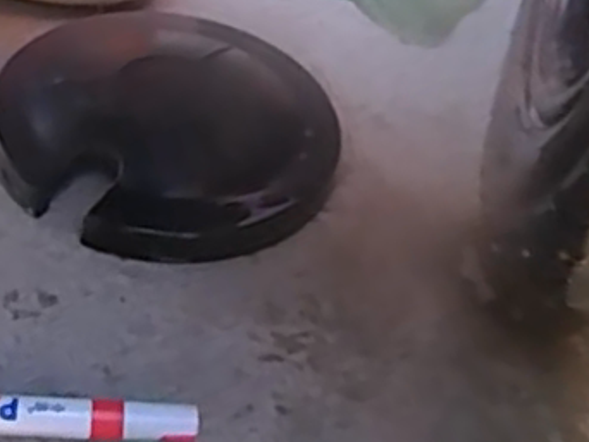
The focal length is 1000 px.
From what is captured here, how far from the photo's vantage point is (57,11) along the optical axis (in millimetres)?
593

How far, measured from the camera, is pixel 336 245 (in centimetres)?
49.1

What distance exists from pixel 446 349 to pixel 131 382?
0.141 m

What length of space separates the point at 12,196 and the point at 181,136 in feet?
0.289

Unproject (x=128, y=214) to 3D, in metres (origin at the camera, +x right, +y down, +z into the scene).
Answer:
(-0.078, -0.003, 0.463)

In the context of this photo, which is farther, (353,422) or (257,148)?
(257,148)

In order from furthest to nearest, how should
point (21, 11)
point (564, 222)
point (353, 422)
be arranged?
point (21, 11) > point (353, 422) > point (564, 222)

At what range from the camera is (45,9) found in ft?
1.934

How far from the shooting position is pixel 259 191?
0.489m

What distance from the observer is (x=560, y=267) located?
0.337 m

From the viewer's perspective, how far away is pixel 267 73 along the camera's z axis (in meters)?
0.548

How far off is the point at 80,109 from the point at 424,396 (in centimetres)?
20.9

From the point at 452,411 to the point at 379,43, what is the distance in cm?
27.3

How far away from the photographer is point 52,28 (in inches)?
22.41

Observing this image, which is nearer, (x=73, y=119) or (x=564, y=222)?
(x=564, y=222)

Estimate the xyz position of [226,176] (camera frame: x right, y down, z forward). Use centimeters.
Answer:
(-3.4, -2.2, 48.7)

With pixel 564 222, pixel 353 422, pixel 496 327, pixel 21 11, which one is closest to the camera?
pixel 564 222

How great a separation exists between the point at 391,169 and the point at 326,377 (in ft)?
0.471

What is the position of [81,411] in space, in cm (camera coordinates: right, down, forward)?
(-8.2, 7.4, 38.3)

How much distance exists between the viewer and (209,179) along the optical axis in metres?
0.484

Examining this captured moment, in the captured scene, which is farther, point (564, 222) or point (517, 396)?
point (517, 396)

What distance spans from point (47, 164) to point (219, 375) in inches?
5.33

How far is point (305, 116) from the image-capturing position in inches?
20.66
